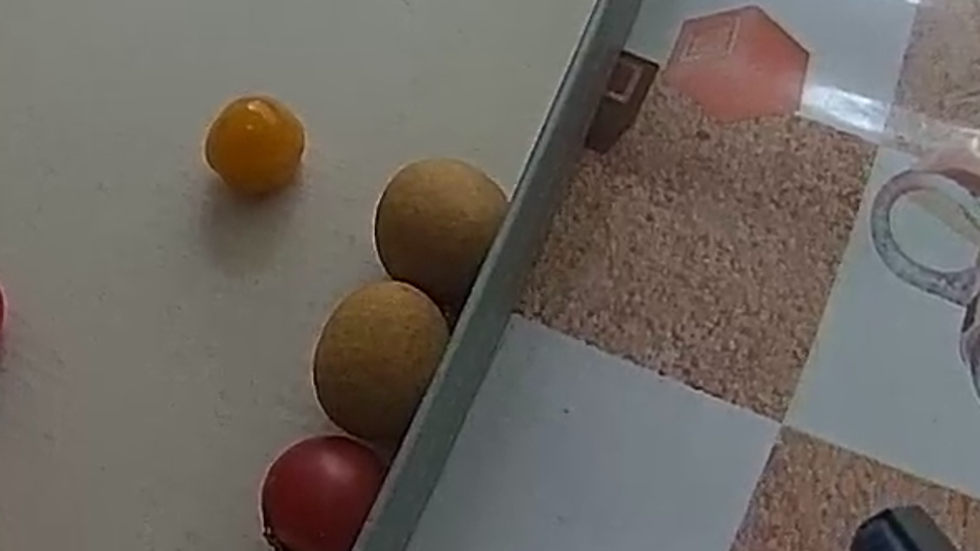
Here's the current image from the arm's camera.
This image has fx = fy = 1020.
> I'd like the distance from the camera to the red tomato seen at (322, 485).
16.2cm
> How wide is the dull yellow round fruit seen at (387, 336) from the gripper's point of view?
2.1cm
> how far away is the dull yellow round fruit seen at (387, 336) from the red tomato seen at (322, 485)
2.7cm
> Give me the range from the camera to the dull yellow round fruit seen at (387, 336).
17.0cm
